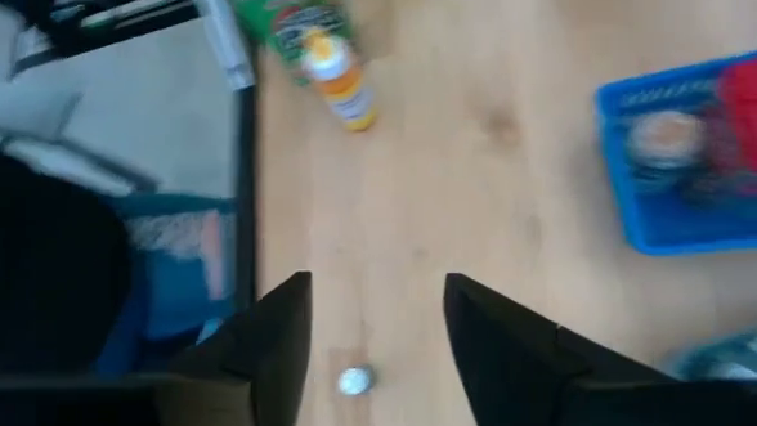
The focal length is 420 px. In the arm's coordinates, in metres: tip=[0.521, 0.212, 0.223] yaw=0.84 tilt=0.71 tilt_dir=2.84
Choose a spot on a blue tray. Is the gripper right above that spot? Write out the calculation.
Blue tray: pixel (670, 227)
Where the gripper would land: (457, 322)
Gap right in the picture ≈ 0.148 m
Gap up in the picture ≈ 0.064 m
Picture right, in the arm's axes = (cos(yaw), sin(yaw)) = (cos(0.84), sin(0.84)) = (0.667, 0.745)
Picture up, in the arm's axes = (-sin(yaw), cos(yaw)) = (-0.745, 0.667)
Move = gap right * picture right + gap up * picture up = 0.148 * (0.667, 0.745) + 0.064 * (-0.745, 0.667) = (0.051, 0.153) m
Goal = tip + move = (0.521, 0.212) + (0.051, 0.153) = (0.572, 0.365) m
Length of the move = sqrt(0.051^2 + 0.153^2) = 0.161 m
Lined up (within 0.02 m)? 0.161 >= 0.02, so no
